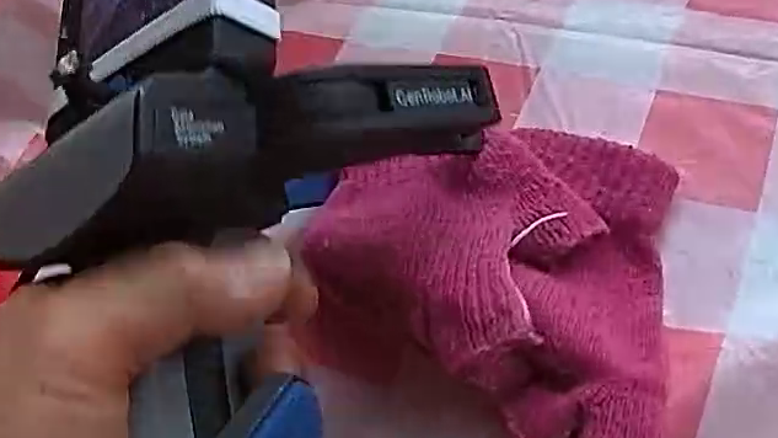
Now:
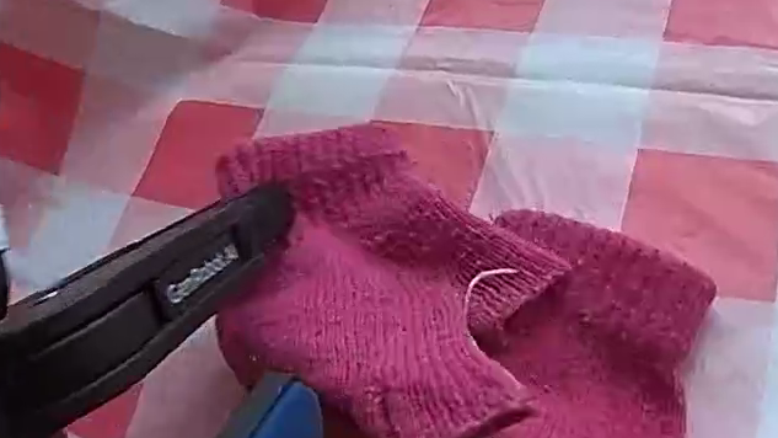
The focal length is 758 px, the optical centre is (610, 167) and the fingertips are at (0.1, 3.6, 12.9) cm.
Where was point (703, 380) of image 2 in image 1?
[694, 269]
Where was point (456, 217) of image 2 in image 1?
[509, 152]
